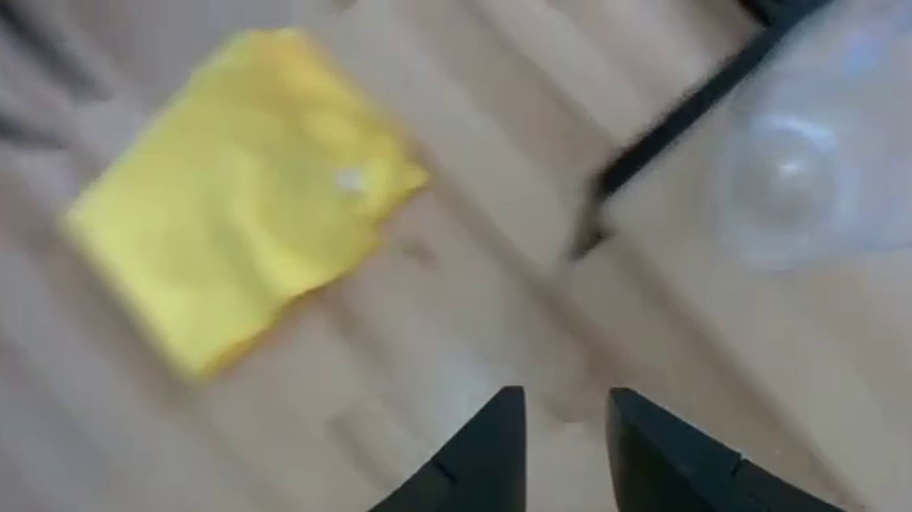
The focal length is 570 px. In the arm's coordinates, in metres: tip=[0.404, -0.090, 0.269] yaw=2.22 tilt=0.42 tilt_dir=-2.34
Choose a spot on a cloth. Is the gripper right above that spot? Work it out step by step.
Cloth: pixel (225, 220)
Where the gripper would land: (570, 365)
Error right in the picture ≈ -0.230 m
Error up in the picture ≈ 0.098 m
Picture right, in the arm's axes = (cos(yaw), sin(yaw)) = (cos(2.22), sin(2.22)) = (-0.605, 0.797)
Picture up, in the arm's axes = (-sin(yaw), cos(yaw)) = (-0.797, -0.605)
Move = error right * picture right + error up * picture up = -0.230 * (-0.605, 0.797) + 0.098 * (-0.797, -0.605) = (0.061, -0.243) m
Target = tip + move = (0.404, -0.090) + (0.061, -0.243) = (0.465, -0.333) m
Length of the move = sqrt(0.061^2 + (-0.243)^2) = 0.251 m
Lined up (within 0.02 m)? 0.251 >= 0.02, so no
